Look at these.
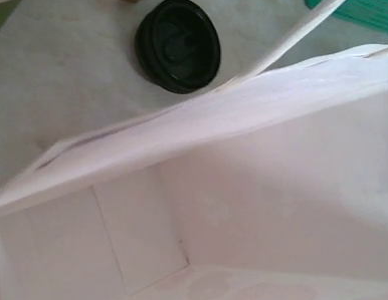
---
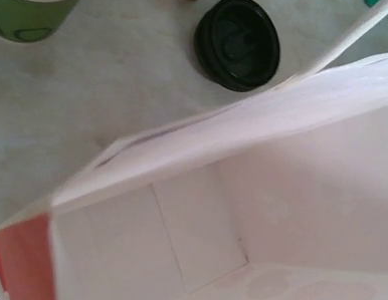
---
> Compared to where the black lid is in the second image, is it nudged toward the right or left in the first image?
left
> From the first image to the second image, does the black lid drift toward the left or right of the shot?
right
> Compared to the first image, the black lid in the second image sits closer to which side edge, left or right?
right
